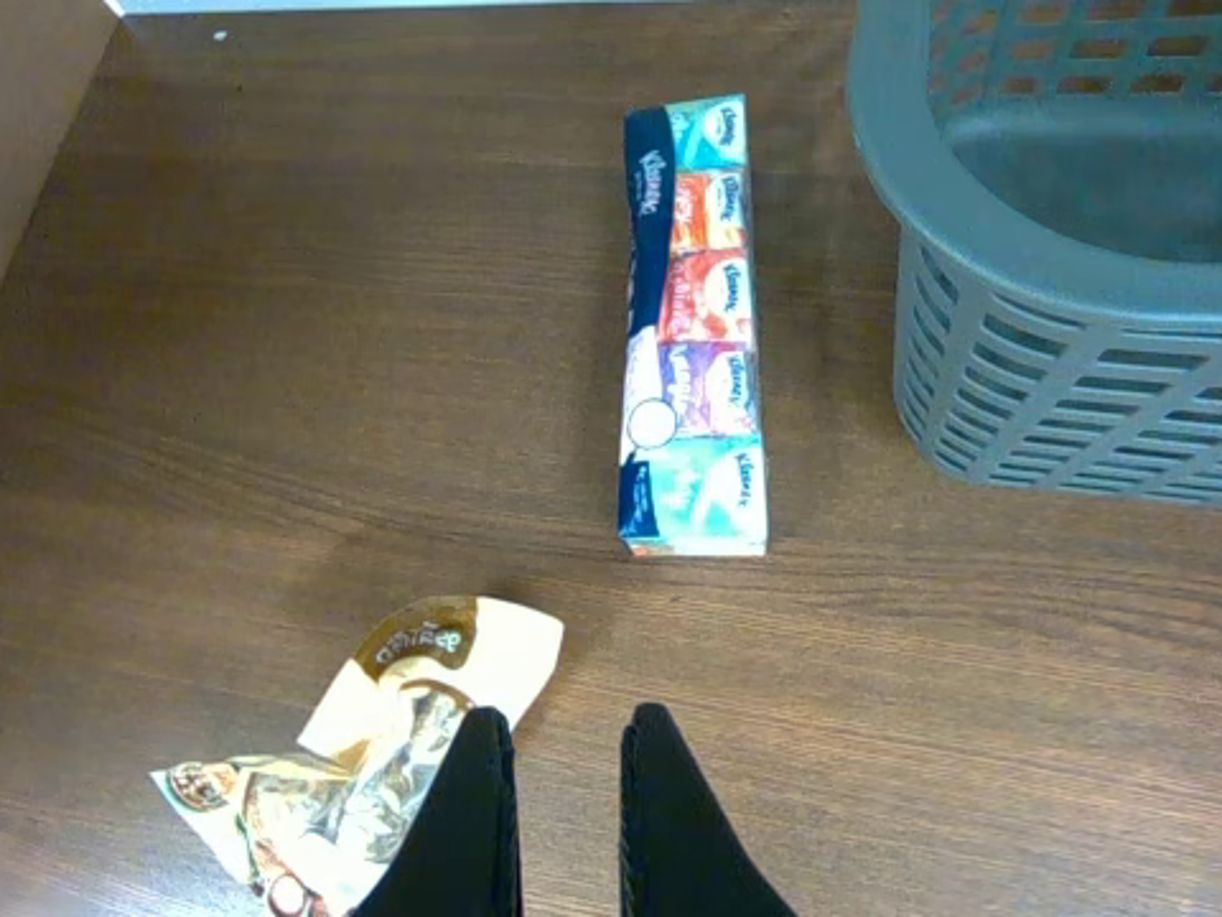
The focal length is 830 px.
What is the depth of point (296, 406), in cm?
54.4
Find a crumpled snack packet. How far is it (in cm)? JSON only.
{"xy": [367, 750], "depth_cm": 41.4}
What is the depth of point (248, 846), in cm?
41.4
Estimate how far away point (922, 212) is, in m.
0.231
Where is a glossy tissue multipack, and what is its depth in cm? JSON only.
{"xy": [691, 334], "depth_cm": 44.2}
